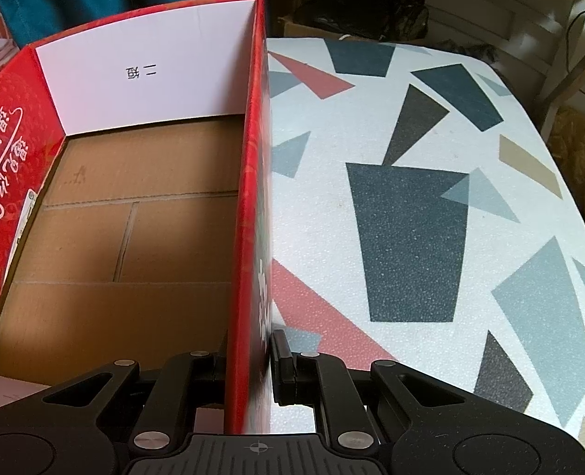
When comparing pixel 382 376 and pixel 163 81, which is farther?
pixel 163 81

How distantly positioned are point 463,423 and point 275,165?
26.2cm

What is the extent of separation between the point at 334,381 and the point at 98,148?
332mm

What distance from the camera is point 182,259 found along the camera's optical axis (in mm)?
239

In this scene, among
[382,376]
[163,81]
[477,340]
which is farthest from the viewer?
[163,81]

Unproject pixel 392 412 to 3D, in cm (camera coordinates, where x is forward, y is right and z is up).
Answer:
(6.9, 2.3, -3.8)

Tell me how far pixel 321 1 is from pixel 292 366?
3.113 feet

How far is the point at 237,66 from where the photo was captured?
0.279 meters

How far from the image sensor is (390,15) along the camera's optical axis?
2.465ft

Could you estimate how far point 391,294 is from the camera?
231 millimetres

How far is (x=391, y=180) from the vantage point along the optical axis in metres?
0.290

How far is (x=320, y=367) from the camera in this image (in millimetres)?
84

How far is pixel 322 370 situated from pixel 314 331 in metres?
0.135

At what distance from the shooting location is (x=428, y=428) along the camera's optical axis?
0.182 feet

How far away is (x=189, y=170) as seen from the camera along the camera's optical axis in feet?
0.939

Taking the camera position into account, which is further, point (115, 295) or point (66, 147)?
point (66, 147)

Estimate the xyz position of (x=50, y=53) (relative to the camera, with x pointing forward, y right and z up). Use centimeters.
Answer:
(23.7, -22.3, 18.3)

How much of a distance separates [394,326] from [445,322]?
4.0cm

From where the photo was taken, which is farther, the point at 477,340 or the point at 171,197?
the point at 171,197

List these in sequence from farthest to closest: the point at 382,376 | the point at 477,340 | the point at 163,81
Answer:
1. the point at 163,81
2. the point at 477,340
3. the point at 382,376

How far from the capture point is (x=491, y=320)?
0.221 metres

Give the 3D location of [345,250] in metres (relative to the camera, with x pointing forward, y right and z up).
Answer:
(0.250, 0.038, -0.009)

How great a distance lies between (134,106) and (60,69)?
3.53 inches
